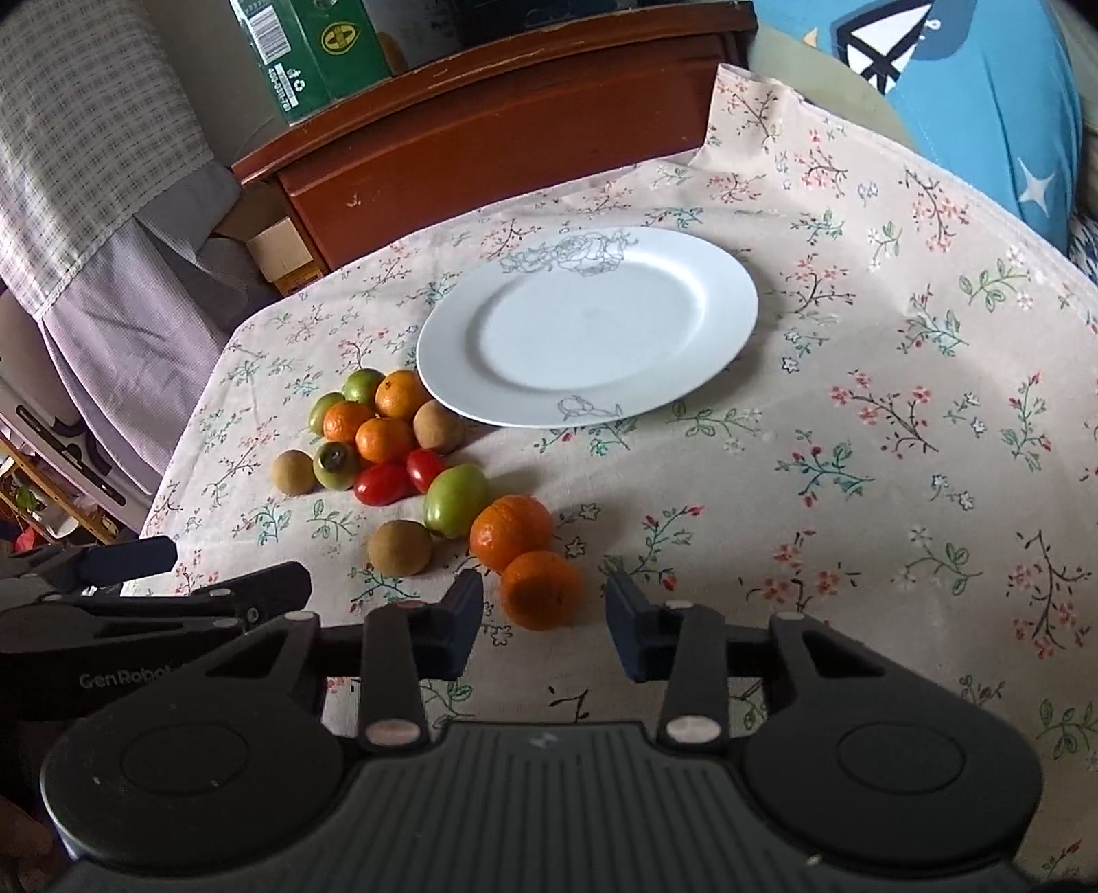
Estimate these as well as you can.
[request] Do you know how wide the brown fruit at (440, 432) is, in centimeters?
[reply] Around 2.9 cm, I'd say.
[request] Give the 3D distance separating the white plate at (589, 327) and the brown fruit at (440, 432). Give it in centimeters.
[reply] Roughly 10.9 cm.
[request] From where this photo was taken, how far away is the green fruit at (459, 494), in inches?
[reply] About 8.7 in from the camera.
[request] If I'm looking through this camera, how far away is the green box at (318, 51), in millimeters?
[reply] Estimated at 297 mm.
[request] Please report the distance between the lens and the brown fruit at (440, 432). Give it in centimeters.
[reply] Looks like 26.0 cm.
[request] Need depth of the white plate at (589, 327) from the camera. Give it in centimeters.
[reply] Estimated at 29.6 cm.
